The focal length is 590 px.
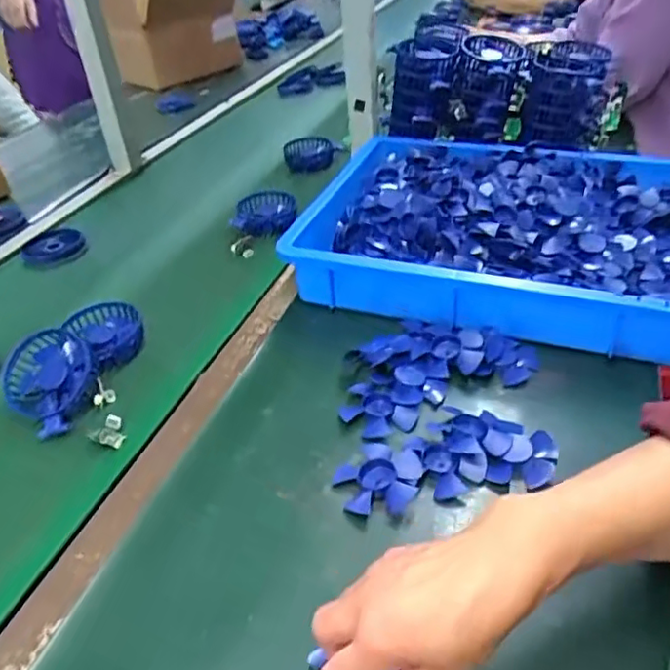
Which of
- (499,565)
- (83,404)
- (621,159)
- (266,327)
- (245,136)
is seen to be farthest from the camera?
(245,136)

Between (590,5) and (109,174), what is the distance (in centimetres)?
94.3

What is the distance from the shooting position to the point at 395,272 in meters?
0.61

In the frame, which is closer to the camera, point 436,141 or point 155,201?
point 436,141

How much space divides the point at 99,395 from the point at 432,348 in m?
0.33

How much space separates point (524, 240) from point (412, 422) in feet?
0.93

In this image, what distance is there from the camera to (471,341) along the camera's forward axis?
599 millimetres

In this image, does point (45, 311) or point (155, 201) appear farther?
point (155, 201)

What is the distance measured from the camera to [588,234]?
0.73m

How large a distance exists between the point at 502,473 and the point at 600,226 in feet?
1.30

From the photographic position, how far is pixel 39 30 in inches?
64.62

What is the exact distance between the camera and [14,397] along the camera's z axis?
22.75 inches

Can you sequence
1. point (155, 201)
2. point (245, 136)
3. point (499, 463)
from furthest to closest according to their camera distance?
point (245, 136) > point (155, 201) > point (499, 463)

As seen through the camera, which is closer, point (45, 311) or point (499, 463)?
point (499, 463)

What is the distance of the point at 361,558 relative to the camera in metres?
0.44

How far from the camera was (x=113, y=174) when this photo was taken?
107.8 cm

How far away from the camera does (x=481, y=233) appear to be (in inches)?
27.47

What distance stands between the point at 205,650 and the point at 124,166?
0.92 m

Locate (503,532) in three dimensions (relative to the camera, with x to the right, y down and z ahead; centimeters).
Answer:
(9.3, 10.8, 32.7)

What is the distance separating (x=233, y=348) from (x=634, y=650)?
0.44 metres

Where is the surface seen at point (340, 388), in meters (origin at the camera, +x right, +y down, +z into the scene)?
(0.006, 0.055, 0.605)

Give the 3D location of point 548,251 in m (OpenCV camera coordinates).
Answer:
(0.255, -0.100, 0.710)

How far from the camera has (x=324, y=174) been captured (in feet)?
3.56
